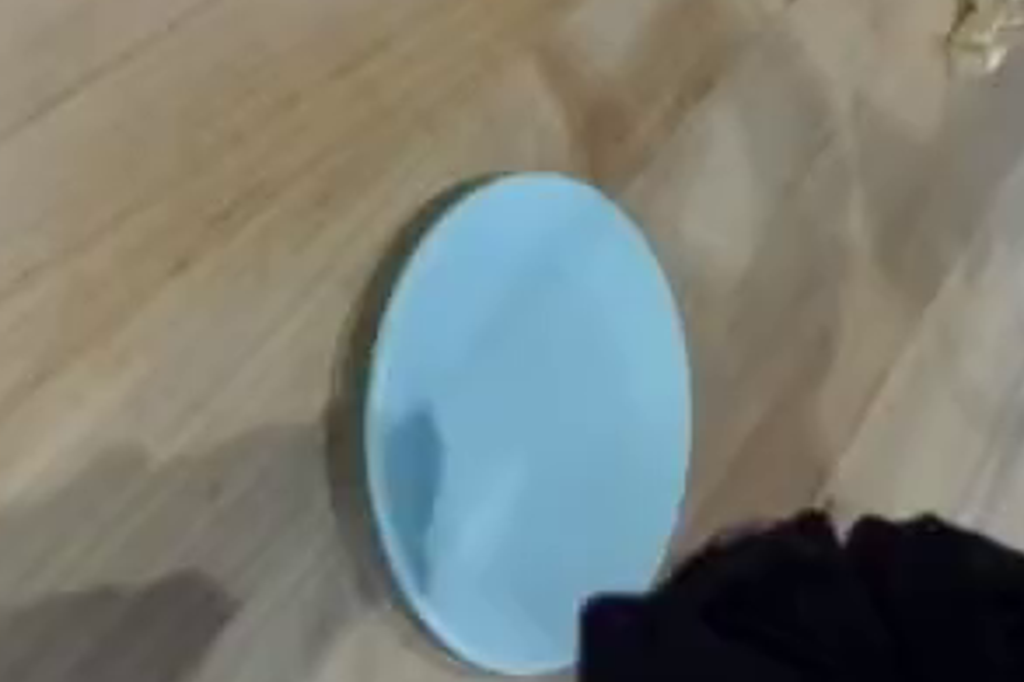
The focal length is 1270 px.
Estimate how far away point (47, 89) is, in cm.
20.7
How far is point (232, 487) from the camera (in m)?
0.237
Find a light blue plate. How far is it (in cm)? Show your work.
Location: (532, 368)
Edge pixels: (527, 176), (527, 673)
Size in the image = 673 - 176 = 497 px
Actual size ≈ 11.4 cm
Depth = focal length * actual size / size in the image = 1270 * 11.4 / 497 = 29.1 cm
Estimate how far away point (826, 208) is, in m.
0.412
